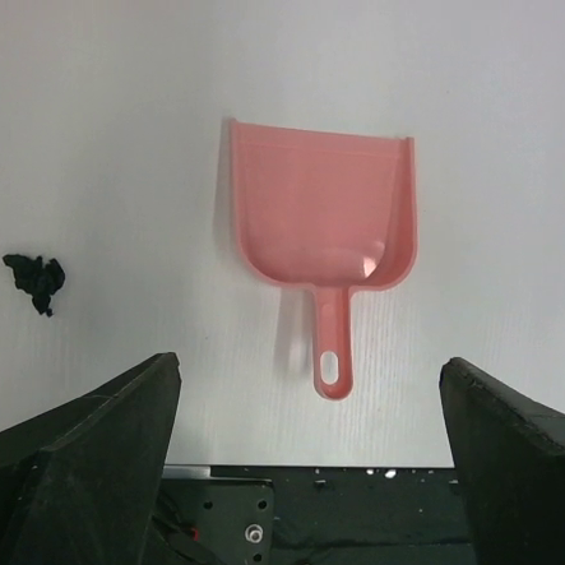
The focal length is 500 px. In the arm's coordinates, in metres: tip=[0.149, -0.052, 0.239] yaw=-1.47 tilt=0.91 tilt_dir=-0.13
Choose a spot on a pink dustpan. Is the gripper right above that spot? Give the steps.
Pink dustpan: pixel (325, 217)
Going straight down, the gripper lands at: (225, 336)
Gap right in the image ≈ 0.079 m
Gap up in the image ≈ 0.091 m
Image right, in the arm's axes = (cos(yaw), sin(yaw)) = (cos(-1.47), sin(-1.47)) = (0.101, -0.995)
Image up, in the arm's axes = (-sin(yaw), cos(yaw)) = (0.995, 0.101)
Move = gap right × image right + gap up × image up = 0.079 × (0.101, -0.995) + 0.091 × (0.995, 0.101) = (0.099, -0.069) m
New position = tip + move = (0.149, -0.052) + (0.099, -0.069) = (0.248, -0.121) m
Distance to move = √(0.099² + (-0.069)²) = 0.121 m
Lined up (within 0.02 m)? 0.121 ≥ 0.02, so no
